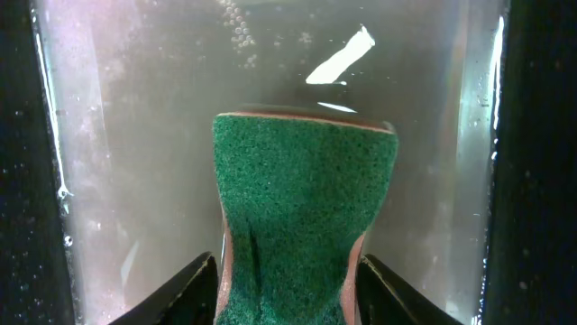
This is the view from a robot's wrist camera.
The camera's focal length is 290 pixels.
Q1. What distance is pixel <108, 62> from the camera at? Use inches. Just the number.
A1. 4

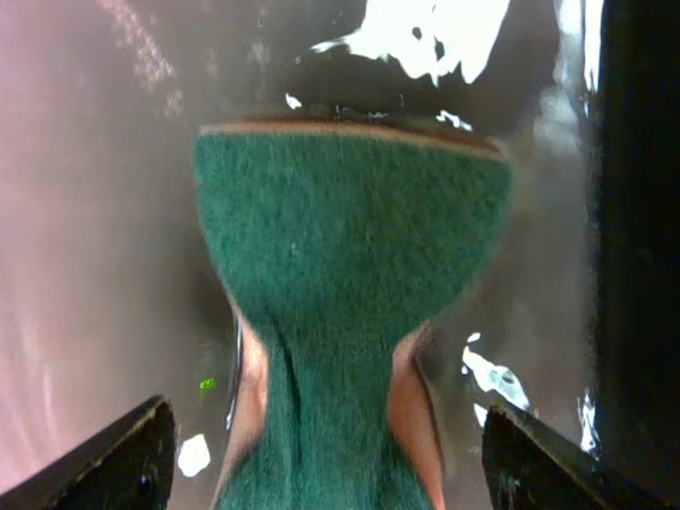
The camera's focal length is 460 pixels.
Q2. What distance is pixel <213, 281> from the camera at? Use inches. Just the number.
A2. 4

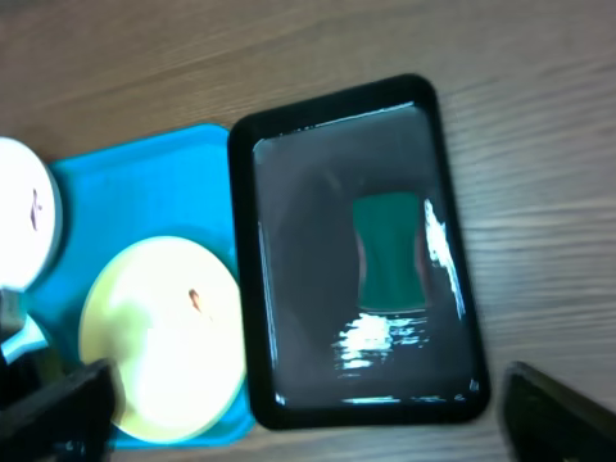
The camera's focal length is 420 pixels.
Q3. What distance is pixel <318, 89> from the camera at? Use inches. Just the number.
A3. 16

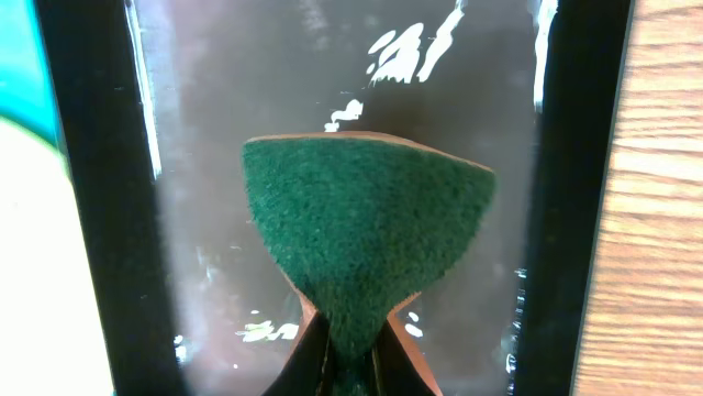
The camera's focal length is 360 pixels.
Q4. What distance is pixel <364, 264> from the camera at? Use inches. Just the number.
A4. 3

